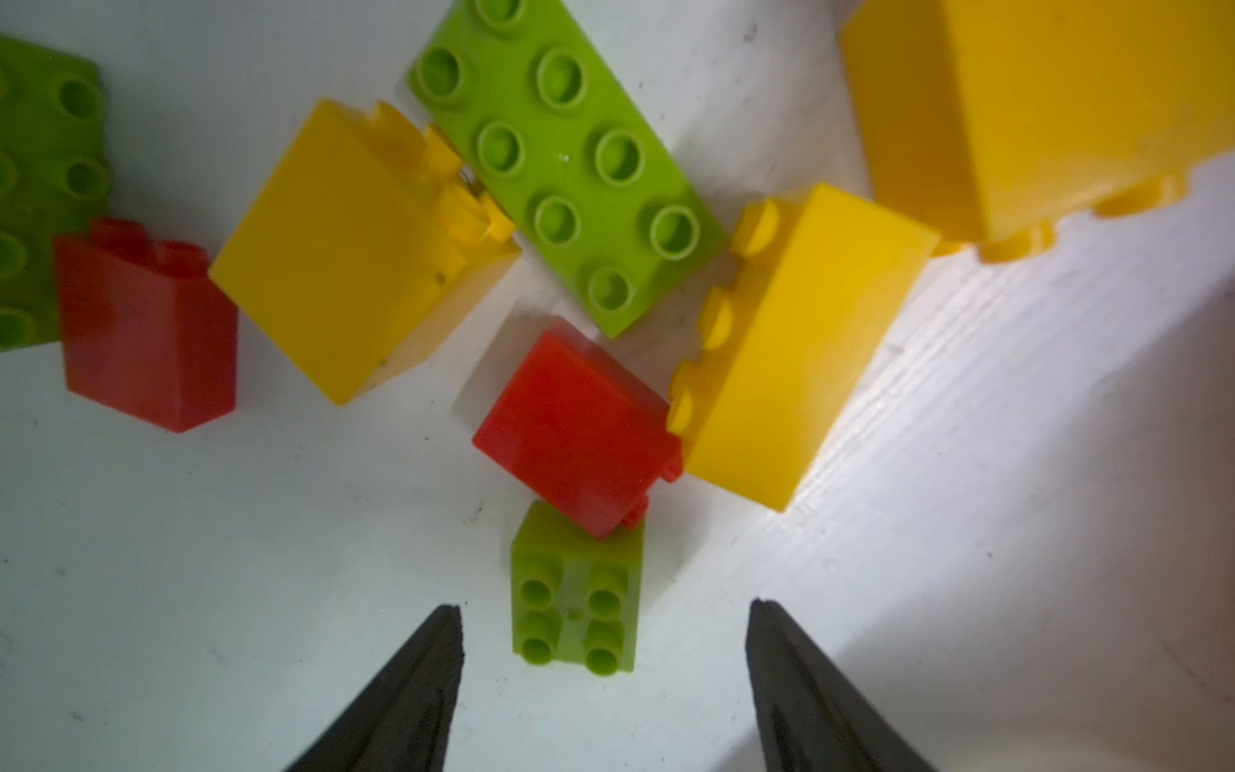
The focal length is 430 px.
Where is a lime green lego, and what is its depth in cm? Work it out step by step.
Location: (576, 577)
Endpoints: (512, 583), (639, 593)
Size in the image = sqrt((639 - 512)^2 + (593 - 583)^2) = 127 px
Real size: about 2.9 cm
Distance from the camera = focal length * real size / size in the image = 430 * 2.9 / 127 = 9.8 cm
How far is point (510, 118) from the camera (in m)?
0.083
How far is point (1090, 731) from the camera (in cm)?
11.8
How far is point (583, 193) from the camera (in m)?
0.085
